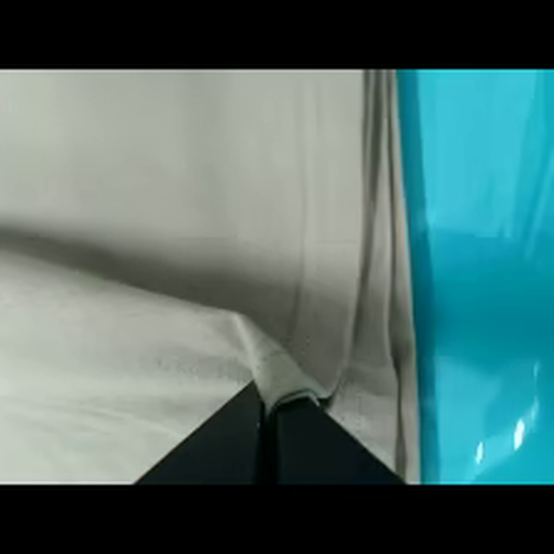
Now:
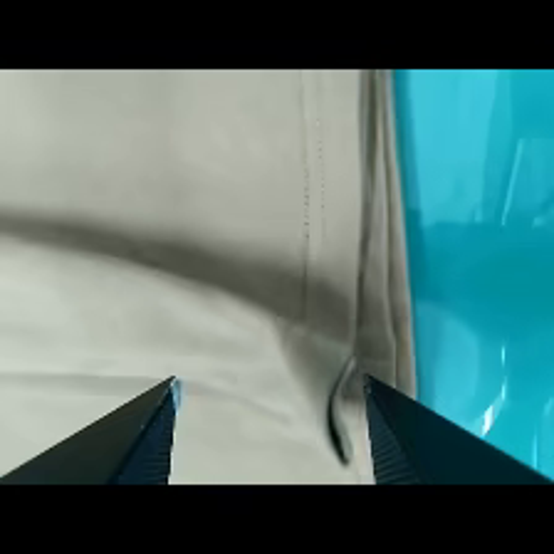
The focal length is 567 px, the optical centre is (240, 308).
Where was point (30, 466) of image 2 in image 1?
on the gripper
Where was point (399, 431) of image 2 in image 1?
on the gripper
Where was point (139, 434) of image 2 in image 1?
on the gripper
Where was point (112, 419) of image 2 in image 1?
on the gripper
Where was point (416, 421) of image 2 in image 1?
on the gripper
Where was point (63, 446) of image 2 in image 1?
on the gripper
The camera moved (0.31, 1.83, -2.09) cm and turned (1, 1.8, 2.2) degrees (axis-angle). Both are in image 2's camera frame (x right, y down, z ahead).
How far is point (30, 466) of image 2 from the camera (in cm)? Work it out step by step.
In image 1: it moves with the camera, so can't triangulate
Estimated depth ≈ 11.2 cm
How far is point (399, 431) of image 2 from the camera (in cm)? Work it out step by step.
In image 1: it moves with the camera, so can't triangulate
Estimated depth ≈ 14.5 cm
